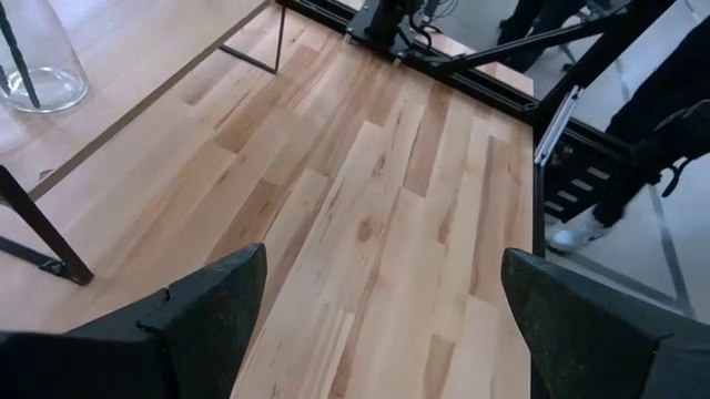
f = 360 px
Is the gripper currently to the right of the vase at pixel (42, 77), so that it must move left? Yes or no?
yes
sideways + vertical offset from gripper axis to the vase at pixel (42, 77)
You'd move 23.9 cm to the left and 5.3 cm up.
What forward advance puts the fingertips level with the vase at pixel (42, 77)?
That'd be 17.6 cm.
